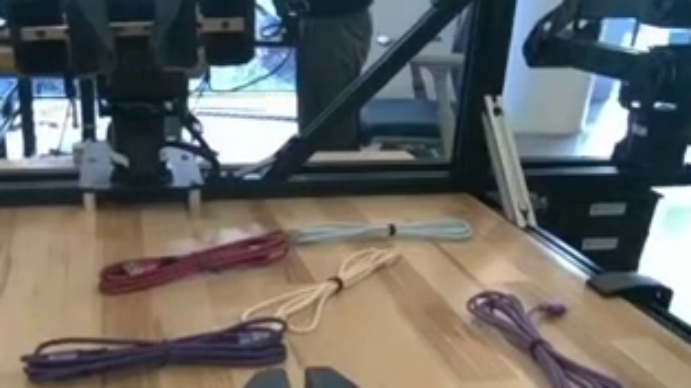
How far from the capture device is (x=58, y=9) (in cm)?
52.2

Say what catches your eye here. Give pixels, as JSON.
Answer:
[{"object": "maroon cable", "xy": [191, 264]}]

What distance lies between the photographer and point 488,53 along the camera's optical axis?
0.791 metres

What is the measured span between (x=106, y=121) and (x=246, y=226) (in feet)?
0.605

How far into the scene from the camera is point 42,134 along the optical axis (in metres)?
3.080

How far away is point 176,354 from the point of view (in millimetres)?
431

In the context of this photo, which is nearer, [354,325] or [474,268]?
[354,325]

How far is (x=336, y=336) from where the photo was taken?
492 mm

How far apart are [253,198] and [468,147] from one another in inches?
9.55

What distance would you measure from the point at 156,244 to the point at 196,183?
0.125 m

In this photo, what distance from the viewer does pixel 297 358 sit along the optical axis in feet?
1.497

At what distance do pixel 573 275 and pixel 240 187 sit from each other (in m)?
0.340

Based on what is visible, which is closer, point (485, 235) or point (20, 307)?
point (20, 307)

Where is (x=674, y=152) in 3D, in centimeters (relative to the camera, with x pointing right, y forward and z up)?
(37.4, 89.5, 4.3)

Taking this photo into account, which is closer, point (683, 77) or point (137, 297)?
point (137, 297)

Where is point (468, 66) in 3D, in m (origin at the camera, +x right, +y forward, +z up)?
(0.125, 0.797, 0.131)

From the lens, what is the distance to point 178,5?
556 mm

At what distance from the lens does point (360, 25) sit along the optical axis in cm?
198.7
